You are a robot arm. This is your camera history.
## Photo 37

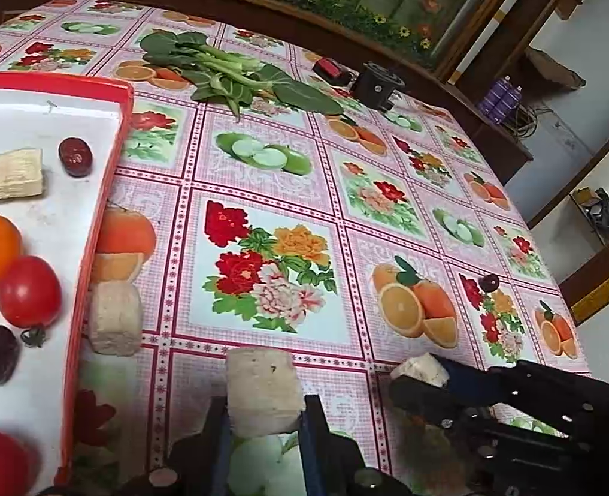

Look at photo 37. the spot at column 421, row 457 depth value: 19 cm
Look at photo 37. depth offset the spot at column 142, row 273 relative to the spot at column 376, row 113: -36 cm
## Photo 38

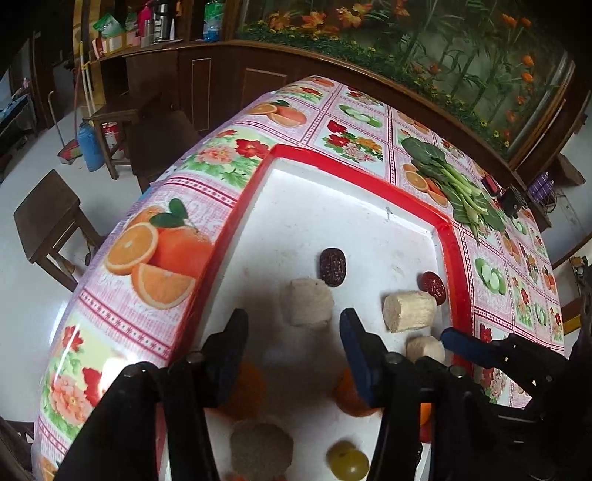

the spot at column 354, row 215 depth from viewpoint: 20 cm
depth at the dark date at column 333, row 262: 16 cm
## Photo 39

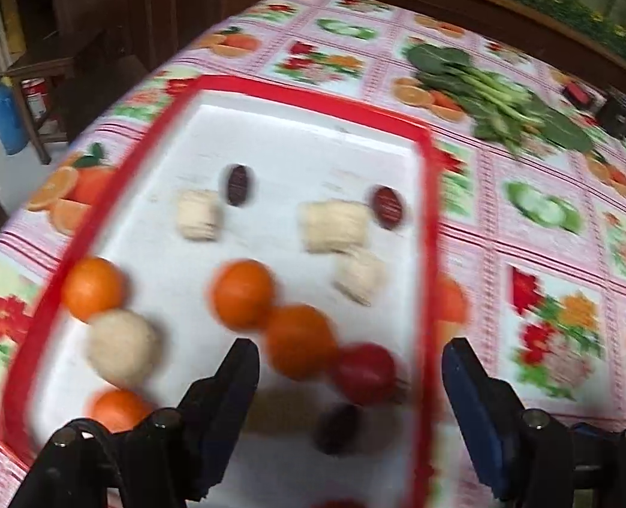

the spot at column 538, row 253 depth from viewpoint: 25 cm
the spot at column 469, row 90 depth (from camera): 35 cm
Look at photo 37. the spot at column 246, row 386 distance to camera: 11 cm
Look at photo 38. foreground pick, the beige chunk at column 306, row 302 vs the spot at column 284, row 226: the beige chunk at column 306, row 302
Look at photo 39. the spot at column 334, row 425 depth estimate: 15 cm
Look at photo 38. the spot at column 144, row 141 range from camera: 61 cm
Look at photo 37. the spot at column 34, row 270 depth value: 13 cm
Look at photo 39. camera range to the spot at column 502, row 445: 7 cm
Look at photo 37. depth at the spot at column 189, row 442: 8 cm
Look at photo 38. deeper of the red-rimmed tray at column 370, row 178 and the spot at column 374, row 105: the spot at column 374, row 105
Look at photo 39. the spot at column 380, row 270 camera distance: 19 cm
